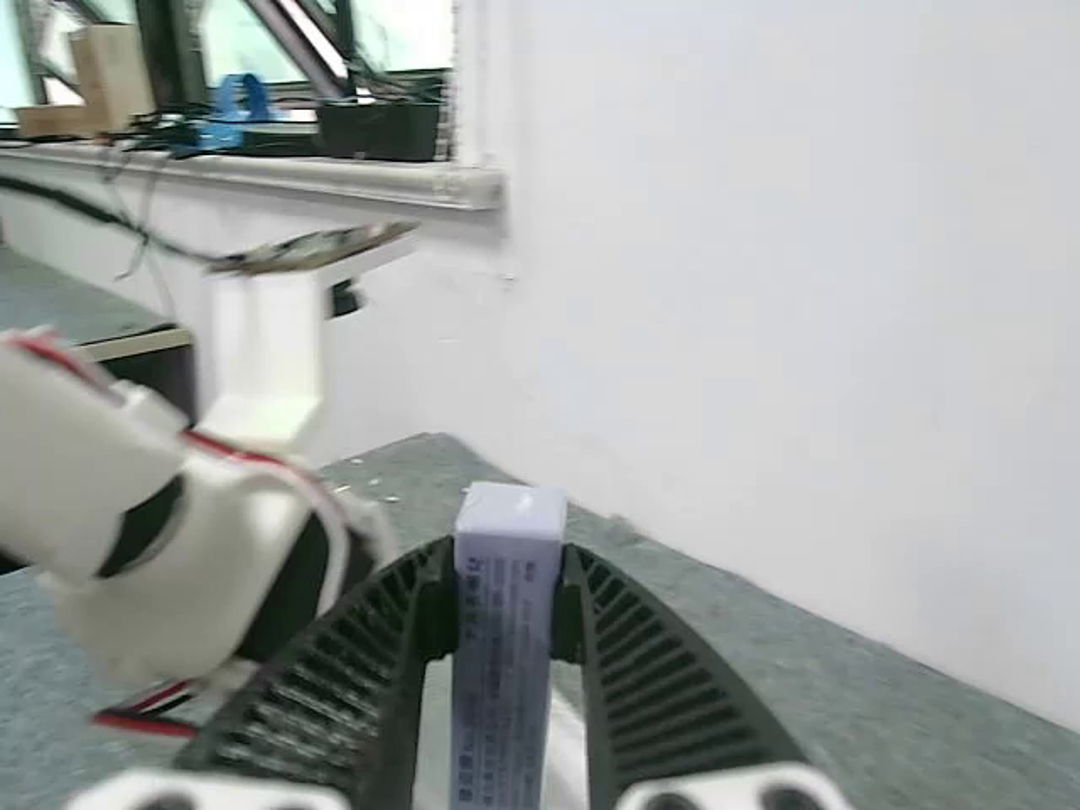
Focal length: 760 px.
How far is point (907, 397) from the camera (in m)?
0.467
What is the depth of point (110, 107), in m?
1.289
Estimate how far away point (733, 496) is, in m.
0.575
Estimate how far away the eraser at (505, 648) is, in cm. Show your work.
Real size ~ 1.4 cm
Endpoints: (460, 645), (549, 652)
Size in pixels = sqrt((549 - 460)**2 + (652 - 645)**2) = 89 px
Depth = focal length * real size / size in pixels = 760 * 1.4 / 89 = 12.0 cm
